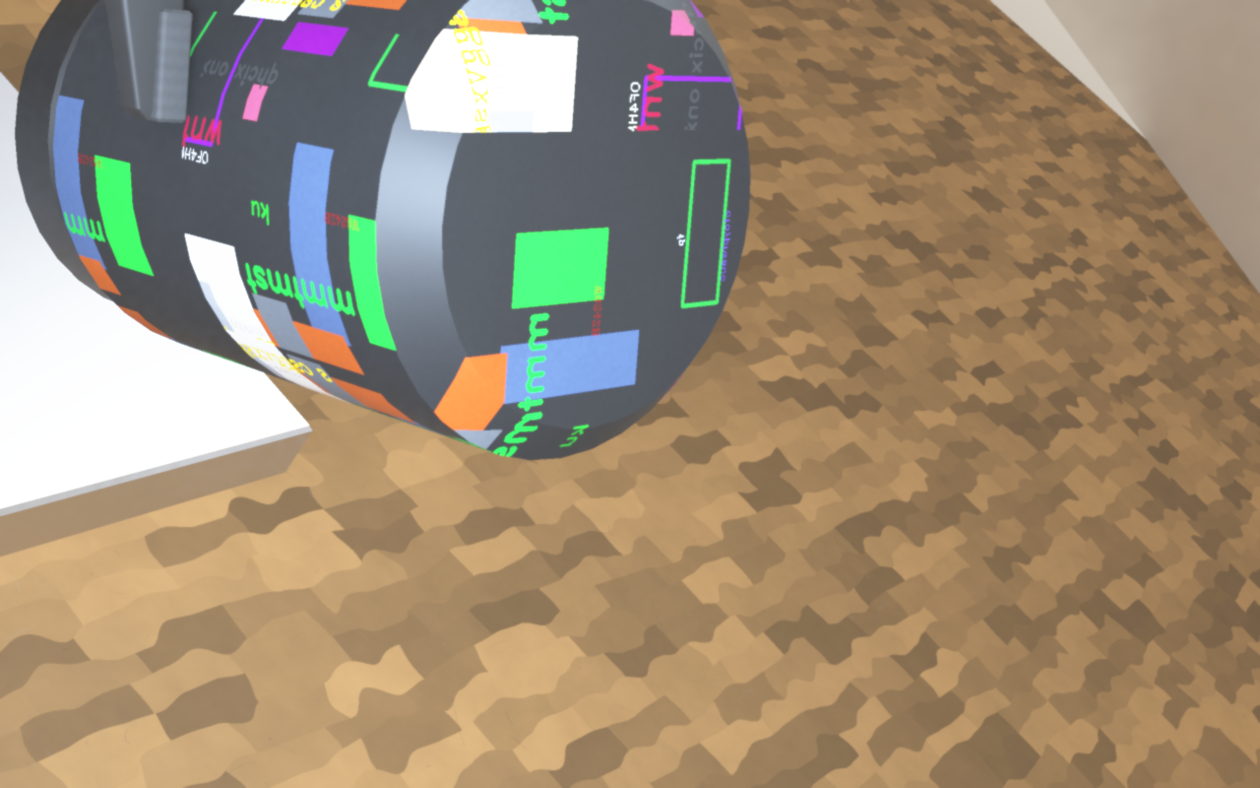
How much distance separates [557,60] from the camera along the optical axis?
242 mm

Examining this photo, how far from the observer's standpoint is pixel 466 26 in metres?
0.24

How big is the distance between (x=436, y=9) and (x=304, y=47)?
0.073ft

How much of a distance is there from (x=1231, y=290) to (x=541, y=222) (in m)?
4.22

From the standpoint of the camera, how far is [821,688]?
206.9 cm

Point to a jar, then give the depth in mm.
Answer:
[410, 201], 233 mm

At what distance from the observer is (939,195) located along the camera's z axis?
354.9cm

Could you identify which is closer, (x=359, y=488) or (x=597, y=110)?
(x=597, y=110)

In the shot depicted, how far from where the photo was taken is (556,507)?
80.14 inches

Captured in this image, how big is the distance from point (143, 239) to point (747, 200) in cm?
9.1

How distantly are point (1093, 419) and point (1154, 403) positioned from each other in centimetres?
28.6

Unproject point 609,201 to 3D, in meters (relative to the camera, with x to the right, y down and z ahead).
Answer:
(-0.003, -0.027, 0.255)

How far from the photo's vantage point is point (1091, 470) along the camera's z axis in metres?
2.97

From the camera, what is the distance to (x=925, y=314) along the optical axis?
306.2 centimetres

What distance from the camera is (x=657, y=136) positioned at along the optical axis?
0.850 feet

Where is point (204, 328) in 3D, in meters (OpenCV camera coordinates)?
(-0.066, -0.010, 0.282)

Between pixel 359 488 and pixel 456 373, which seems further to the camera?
pixel 359 488

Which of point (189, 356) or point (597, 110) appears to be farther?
point (189, 356)
